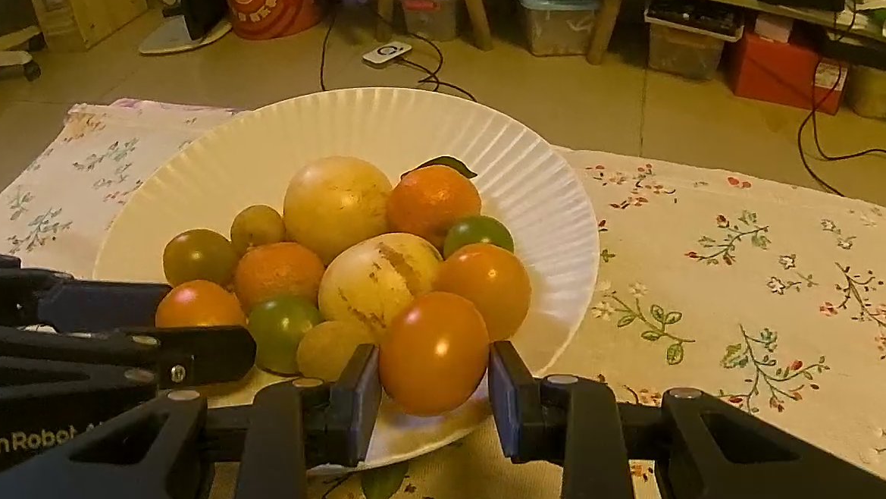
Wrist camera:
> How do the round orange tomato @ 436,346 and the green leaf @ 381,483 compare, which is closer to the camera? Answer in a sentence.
When the round orange tomato @ 436,346 and the green leaf @ 381,483 are compared by distance to the camera, the closer is the round orange tomato.
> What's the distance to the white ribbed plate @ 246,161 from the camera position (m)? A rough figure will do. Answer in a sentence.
The white ribbed plate @ 246,161 sits 0.28 metres from the camera.
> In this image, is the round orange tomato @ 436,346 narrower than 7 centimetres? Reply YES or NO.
YES
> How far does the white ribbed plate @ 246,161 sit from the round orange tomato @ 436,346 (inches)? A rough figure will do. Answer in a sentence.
As the crow flies, the round orange tomato @ 436,346 to the white ribbed plate @ 246,161 is 7 inches.
